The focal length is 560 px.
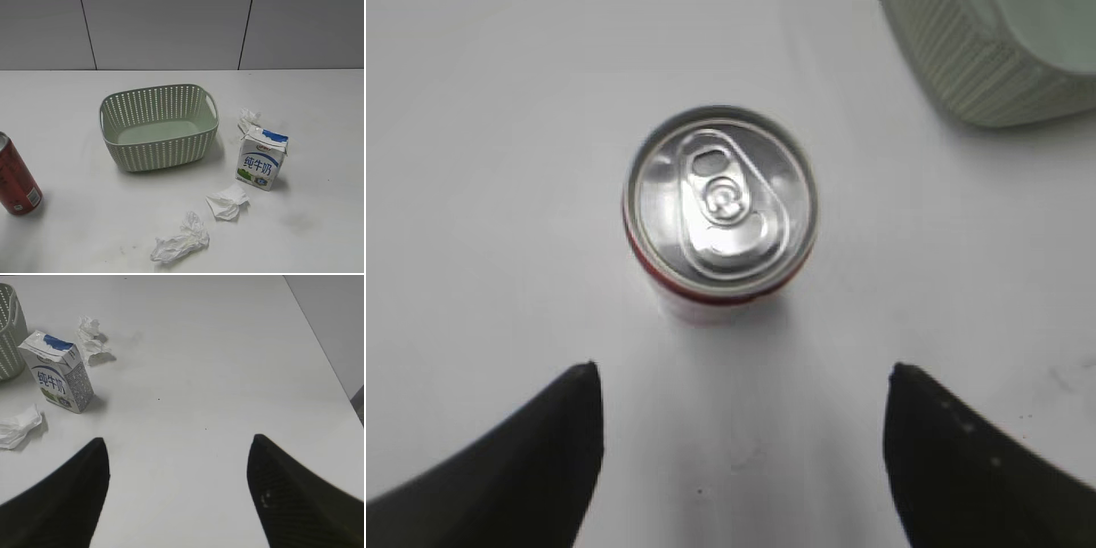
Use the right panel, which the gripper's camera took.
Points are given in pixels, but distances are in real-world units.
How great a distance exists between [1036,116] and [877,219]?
0.11 metres

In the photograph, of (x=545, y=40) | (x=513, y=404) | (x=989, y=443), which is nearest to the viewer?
(x=989, y=443)

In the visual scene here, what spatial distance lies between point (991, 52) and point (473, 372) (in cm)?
31.2

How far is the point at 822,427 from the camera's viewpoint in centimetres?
30.4

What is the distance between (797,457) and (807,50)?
247mm

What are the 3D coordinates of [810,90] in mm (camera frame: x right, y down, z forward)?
(50, -103, 353)

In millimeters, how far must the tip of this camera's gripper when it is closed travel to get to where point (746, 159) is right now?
87

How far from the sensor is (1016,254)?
0.35 m

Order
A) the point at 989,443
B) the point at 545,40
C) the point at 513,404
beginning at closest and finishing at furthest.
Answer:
the point at 989,443 < the point at 513,404 < the point at 545,40

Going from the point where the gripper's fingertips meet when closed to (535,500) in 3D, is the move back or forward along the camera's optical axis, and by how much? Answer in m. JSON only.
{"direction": "back", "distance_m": 0.035}

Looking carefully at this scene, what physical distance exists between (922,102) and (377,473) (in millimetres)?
369

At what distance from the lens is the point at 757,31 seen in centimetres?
35.8

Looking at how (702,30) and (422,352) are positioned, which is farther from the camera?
(702,30)

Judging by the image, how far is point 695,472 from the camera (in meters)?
0.29

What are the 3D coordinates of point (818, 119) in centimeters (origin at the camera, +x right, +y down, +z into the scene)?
(5.4, -8.5, 34.9)

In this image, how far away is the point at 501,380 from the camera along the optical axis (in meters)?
0.29

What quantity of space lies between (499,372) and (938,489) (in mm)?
249

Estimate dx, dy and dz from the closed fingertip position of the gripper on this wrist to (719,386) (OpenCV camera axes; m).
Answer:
(-0.008, 0.039, 0.181)

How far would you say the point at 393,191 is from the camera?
303mm

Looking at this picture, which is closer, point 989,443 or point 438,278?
point 989,443

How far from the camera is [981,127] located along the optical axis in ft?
1.19

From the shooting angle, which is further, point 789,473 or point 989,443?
point 789,473

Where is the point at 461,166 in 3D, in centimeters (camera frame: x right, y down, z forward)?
(-14.8, -4.9, 31.1)

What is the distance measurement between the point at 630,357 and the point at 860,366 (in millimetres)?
127

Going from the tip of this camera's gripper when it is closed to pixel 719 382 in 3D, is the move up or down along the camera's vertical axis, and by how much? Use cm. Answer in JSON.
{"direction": "down", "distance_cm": 3.7}

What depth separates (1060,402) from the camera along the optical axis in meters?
0.33

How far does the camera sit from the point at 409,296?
292 millimetres
